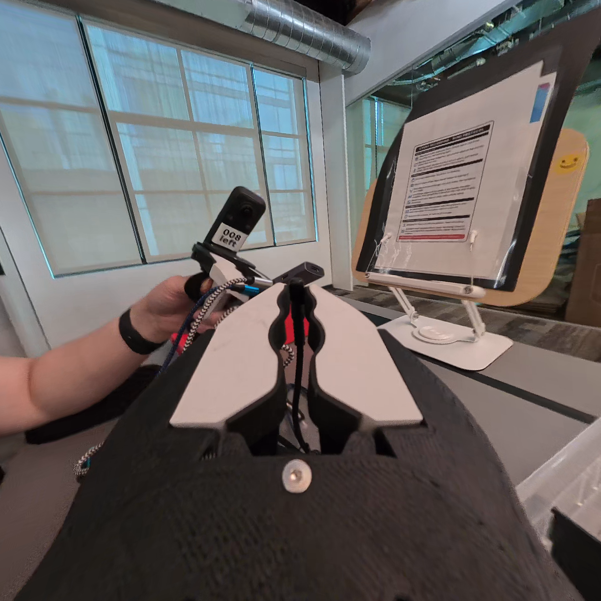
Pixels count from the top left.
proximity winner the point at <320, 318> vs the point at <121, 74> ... point at <320, 318>
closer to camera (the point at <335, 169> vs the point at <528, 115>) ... point at <528, 115>
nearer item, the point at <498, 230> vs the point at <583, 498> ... point at <583, 498>
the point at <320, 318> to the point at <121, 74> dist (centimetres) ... 340
